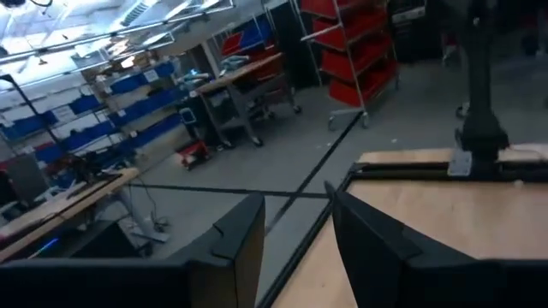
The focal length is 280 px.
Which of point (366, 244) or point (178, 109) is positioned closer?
point (366, 244)

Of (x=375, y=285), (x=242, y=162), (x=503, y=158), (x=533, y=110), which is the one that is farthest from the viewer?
(x=242, y=162)

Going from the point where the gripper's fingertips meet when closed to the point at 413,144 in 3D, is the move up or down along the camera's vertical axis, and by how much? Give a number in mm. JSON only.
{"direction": "up", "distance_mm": 130}

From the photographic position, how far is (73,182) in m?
2.483

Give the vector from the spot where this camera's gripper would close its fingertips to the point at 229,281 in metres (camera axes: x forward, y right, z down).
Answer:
(-0.055, -0.019, 0.006)

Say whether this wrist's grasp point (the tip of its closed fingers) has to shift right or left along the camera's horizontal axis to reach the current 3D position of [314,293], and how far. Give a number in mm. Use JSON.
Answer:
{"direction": "right", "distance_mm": 74}

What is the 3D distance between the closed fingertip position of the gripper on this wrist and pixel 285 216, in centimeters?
215.1

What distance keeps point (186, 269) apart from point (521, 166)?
896 millimetres

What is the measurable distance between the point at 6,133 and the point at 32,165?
1.592 m

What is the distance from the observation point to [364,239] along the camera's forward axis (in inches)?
3.06

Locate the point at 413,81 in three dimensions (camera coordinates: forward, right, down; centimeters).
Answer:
(388.1, 193.4, -105.9)

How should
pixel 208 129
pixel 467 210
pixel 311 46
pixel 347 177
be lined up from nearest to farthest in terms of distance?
pixel 467 210, pixel 347 177, pixel 311 46, pixel 208 129

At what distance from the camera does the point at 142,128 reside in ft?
16.438

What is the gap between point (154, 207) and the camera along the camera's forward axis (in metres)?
3.229

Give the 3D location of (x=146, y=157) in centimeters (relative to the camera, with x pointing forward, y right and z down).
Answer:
(502.4, -234.8, 2.0)

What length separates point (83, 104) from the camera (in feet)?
15.056

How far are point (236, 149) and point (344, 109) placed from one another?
1.682 m

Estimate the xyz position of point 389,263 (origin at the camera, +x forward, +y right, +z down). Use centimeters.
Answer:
(6.5, 2.7, 2.5)

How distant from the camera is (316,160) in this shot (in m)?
2.878

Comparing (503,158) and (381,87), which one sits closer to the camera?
(503,158)

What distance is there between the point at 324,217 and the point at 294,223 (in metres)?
1.323

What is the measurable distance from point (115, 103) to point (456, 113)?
201.63 inches

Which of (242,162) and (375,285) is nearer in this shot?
(375,285)

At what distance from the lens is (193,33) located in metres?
5.505

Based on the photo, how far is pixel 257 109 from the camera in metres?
4.300

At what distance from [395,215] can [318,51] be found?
2.800 m

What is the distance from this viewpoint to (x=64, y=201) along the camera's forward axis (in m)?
2.130
